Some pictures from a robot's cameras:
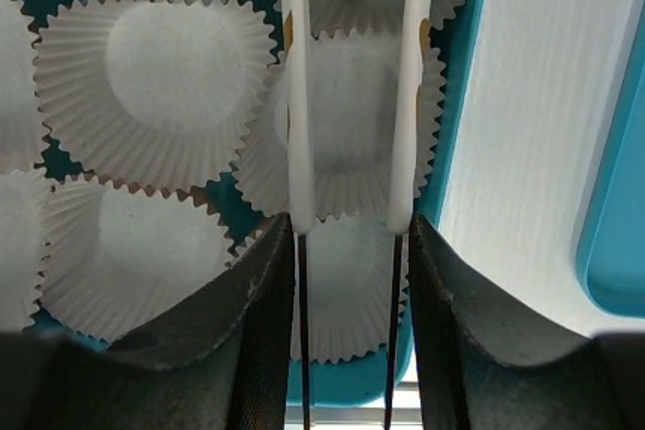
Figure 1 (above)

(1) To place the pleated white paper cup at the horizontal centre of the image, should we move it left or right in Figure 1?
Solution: right
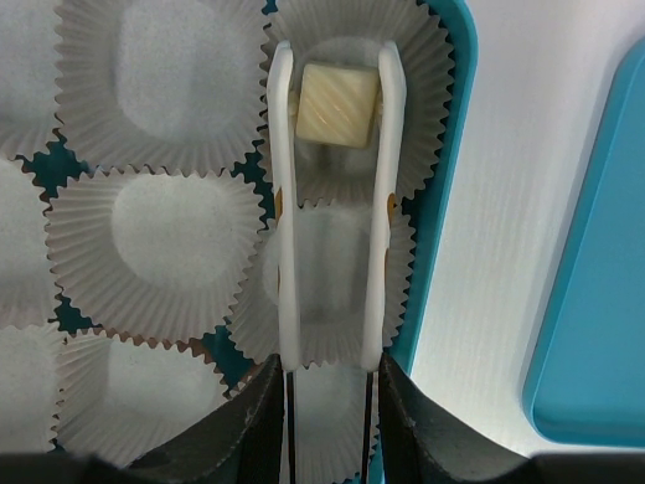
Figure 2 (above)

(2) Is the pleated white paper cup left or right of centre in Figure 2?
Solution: left
